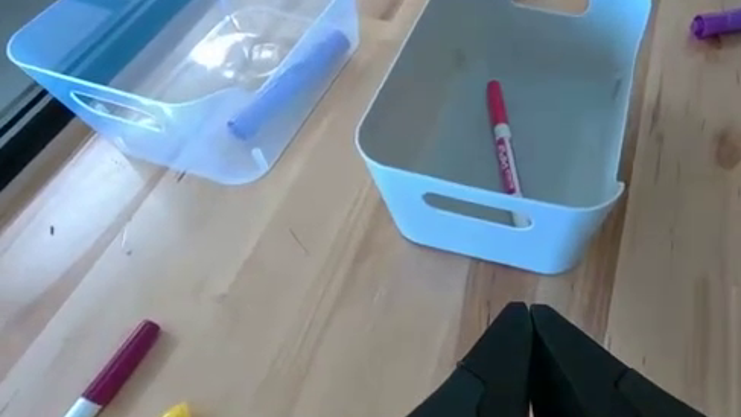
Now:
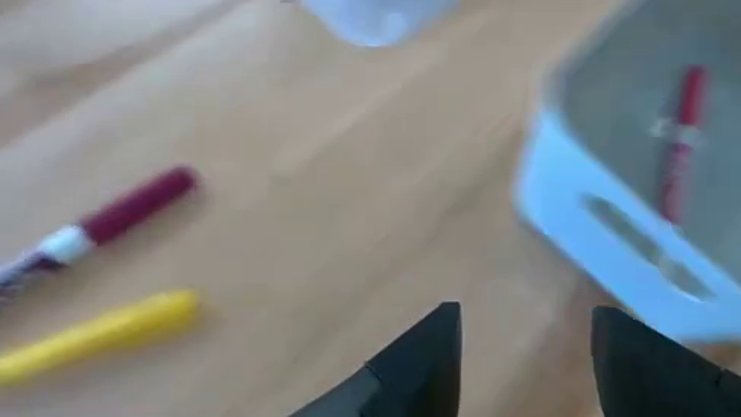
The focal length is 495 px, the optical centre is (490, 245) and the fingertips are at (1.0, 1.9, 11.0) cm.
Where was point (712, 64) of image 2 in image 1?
[500, 74]
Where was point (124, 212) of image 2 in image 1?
[118, 365]
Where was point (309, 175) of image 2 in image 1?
[241, 288]
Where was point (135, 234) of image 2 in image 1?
[128, 387]
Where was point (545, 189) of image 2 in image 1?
[403, 209]
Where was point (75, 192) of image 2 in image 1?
[69, 384]
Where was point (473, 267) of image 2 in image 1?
[389, 293]
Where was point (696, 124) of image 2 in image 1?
[503, 120]
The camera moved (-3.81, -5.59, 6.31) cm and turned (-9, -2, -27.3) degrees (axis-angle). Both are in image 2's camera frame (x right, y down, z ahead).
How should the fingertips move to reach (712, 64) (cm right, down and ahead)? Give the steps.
Match in image 1: (500, 74)
Lens distortion: small
Without the rotation = (500, 74) rotated by (9, 2, 27.3) degrees = (620, 14)
Shift in x = 620 − 712 = -92 px
Pixels from centre = 620 − 490 = 130 px
Depth = (focal length × move right − pixels from centre × move ahead) ÷ shift = (495 × (-3.81) − 130 × 6.31) ÷ (-92) = (-1885.95 − 820.3) ÷ (-92) = -2706.25 ÷ (-92) = 29.4 cm
Right of the camera ≈ 13.4 cm
Down from the camera ≈ -10.9 cm
From the fingertips = (right, down, depth) − fingertips = (13.4, -10.9, 29.4) − (1.0, 1.9, 11.0) = (12.4, -12.8, 18.4) cm
If I closed now, would that point be between the fingertips? no
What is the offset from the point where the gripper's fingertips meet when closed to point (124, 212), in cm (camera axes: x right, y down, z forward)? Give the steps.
Match in image 1: (118, 365)
Lens distortion: small
Without the rotation = (118, 365) rotated by (9, 2, 27.3) degrees = (148, 112)
Shift in y = 112 − 212 = -100 px
Pixels from centre = 112 − 245 = -133 px
Depth = (focal length × move down − pixels from centre × move ahead) ÷ shift = (495 × (-5.59) − (-133) × 6.31) ÷ (-100) = (-2767.05 − (-839.23)) ÷ (-100) = -1927.82 ÷ (-100) = 19.3 cm
Right of the camera ≈ -14.5 cm
Down from the camera ≈ -1.3 cm
From the fingertips = (right, down, depth) − fingertips = (-14.5, -1.3, 19.3) − (1.0, 1.9, 11.0) = (-15.5, -3.2, 8.3) cm
If I closed now, would that point be between the fingertips? no
